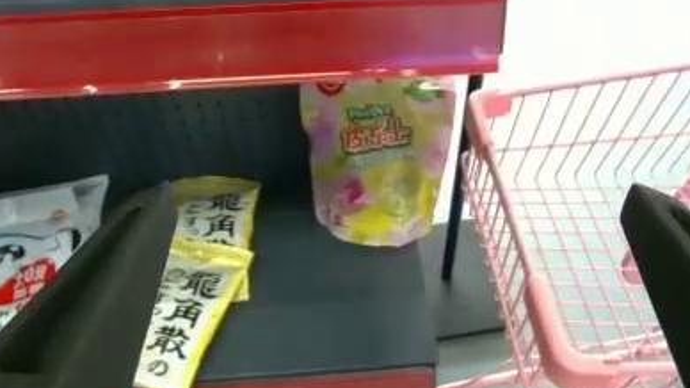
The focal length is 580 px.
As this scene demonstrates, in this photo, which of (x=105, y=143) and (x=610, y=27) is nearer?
(x=105, y=143)

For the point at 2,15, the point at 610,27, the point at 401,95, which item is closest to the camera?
the point at 2,15

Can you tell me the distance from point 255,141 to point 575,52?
1.825 metres

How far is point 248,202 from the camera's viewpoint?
28.78 inches

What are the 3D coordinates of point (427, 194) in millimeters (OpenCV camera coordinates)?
(95, 3, 675)

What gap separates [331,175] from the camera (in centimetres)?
67.3

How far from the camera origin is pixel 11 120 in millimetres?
710

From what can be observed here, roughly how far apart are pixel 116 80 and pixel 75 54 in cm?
2.2

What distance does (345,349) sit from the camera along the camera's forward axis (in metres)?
0.612

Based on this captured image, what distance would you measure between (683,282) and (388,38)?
0.729 ft

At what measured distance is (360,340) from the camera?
62.0cm

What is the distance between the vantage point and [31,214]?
689 mm

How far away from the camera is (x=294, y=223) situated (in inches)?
28.76

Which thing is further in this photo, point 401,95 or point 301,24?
point 401,95

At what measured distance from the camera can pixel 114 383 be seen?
0.300ft

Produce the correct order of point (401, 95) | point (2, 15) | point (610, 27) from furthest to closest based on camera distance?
point (610, 27)
point (401, 95)
point (2, 15)

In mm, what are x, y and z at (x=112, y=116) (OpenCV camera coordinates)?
(-277, -91, 712)

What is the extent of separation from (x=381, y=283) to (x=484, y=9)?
422mm

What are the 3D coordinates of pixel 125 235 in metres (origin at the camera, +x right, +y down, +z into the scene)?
(-0.038, 0.008, 0.103)

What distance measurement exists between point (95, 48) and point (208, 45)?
0.184 ft

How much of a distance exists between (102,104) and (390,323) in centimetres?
42.2

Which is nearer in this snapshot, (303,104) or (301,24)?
(301,24)

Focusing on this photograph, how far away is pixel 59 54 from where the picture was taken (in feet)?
0.974
